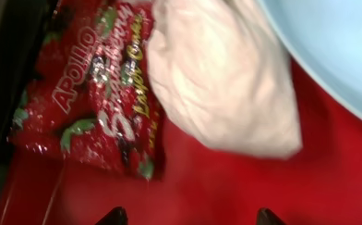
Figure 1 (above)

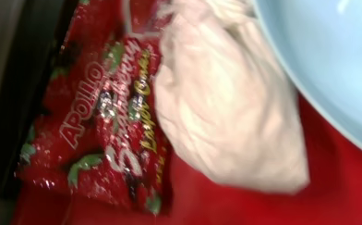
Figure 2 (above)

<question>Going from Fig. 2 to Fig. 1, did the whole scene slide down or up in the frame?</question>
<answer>up</answer>
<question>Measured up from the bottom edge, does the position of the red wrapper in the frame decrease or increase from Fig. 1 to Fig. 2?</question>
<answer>decrease</answer>
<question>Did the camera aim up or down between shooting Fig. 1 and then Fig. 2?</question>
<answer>up</answer>
